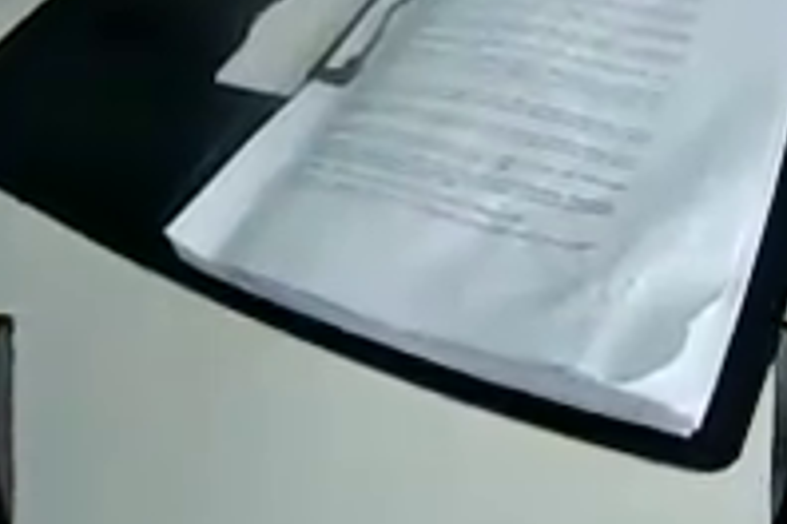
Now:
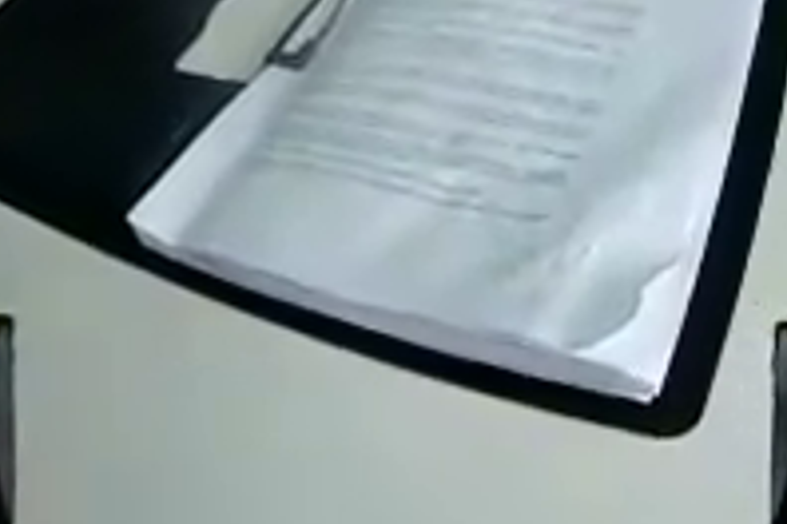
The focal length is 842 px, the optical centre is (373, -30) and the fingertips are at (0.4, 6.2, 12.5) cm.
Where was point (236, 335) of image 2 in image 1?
[274, 355]
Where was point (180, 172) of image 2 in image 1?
[220, 187]
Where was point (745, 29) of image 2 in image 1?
out of view
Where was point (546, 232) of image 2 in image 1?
[593, 261]
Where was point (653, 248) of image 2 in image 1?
[700, 280]
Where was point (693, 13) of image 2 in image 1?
[741, 41]
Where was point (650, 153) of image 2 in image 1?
[698, 183]
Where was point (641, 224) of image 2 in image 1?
[689, 255]
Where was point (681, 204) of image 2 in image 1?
[728, 235]
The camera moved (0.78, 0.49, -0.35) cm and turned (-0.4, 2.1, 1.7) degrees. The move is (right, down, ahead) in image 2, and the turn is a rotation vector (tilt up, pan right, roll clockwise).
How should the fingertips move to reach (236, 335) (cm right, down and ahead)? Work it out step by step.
In image 1: (274, 355)
Lens distortion: too large to triangulate
Estimated depth ≈ 27.6 cm
Right of the camera ≈ -4.8 cm
Down from the camera ≈ 13.0 cm
From the fingertips = (right, down, depth) − fingertips = (-4.8, 13.0, 27.6) − (0.4, 6.2, 12.5) = (-5.2, 6.8, 15.1) cm
Between the fingers? no
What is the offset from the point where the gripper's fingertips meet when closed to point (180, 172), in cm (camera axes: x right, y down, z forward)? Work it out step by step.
In image 1: (220, 187)
Lens distortion: too large to triangulate
Estimated depth ≈ 34.3 cm
Right of the camera ≈ -8.1 cm
Down from the camera ≈ 8.6 cm
From the fingertips = (right, down, depth) − fingertips = (-8.1, 8.6, 34.3) − (0.4, 6.2, 12.5) = (-8.5, 2.4, 21.8) cm
Between the fingers? no
